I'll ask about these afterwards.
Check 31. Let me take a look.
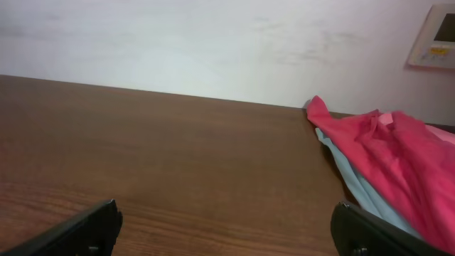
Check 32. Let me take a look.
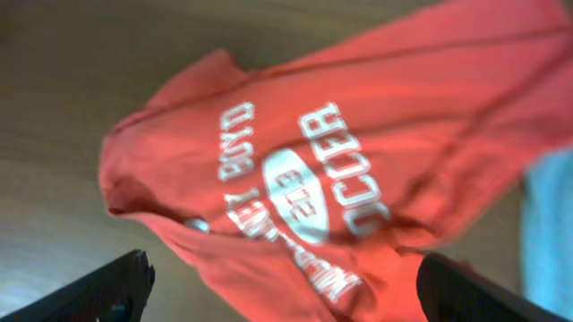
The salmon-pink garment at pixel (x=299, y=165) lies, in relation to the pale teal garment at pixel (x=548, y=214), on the left side of it in the image.
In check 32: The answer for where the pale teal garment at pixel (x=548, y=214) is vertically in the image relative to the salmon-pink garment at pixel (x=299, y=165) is down.
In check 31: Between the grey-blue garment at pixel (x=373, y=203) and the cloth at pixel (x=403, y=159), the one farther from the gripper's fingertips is the cloth.
